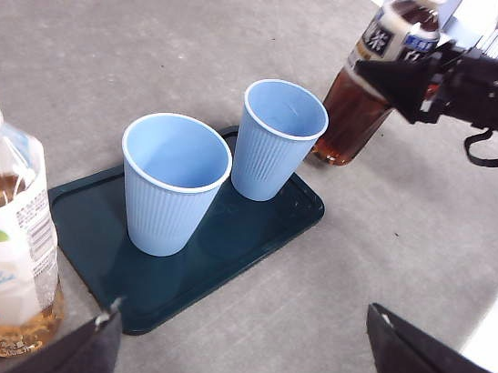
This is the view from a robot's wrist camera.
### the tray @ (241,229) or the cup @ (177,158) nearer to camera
cup

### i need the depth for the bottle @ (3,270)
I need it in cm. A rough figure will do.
21

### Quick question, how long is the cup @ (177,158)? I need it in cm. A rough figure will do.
12

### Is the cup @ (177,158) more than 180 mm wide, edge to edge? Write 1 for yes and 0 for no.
0

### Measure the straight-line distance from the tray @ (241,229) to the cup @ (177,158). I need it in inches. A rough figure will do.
4

